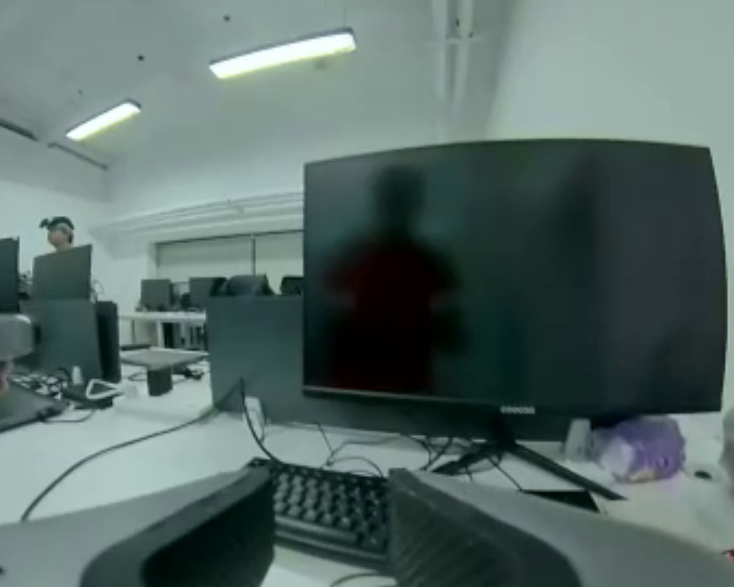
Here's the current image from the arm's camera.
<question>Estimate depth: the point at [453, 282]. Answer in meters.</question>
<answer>Its depth is about 0.430m.</answer>
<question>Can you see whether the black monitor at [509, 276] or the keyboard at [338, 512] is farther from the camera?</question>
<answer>That's the black monitor.</answer>
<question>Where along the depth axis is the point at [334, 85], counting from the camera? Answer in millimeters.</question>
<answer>Somewhere near 3178mm.</answer>
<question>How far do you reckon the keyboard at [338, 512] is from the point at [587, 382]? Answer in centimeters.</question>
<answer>Around 34.9cm, point to point.</answer>
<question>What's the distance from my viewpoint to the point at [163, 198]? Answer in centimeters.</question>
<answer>385.2cm from the camera.</answer>
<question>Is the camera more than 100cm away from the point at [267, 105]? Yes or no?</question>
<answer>Yes.</answer>
